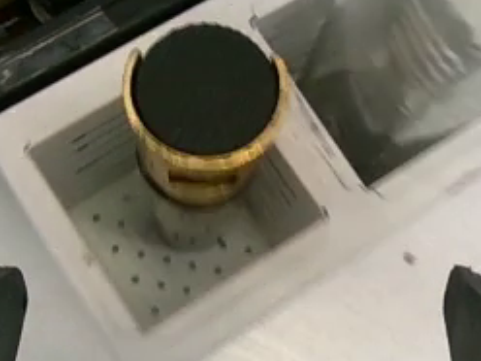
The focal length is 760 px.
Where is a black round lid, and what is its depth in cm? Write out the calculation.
Location: (206, 88)
Edges: (157, 42), (254, 139)
Apparent size = sqrt((254 - 157)^2 + (139 - 42)^2) = 137 px
Real size: about 3.7 cm
Depth = focal length * real size / apparent size = 760 * 3.7 / 137 = 20.5 cm
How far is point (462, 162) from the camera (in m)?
0.28
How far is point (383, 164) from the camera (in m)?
0.28
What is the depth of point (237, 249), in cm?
36.3
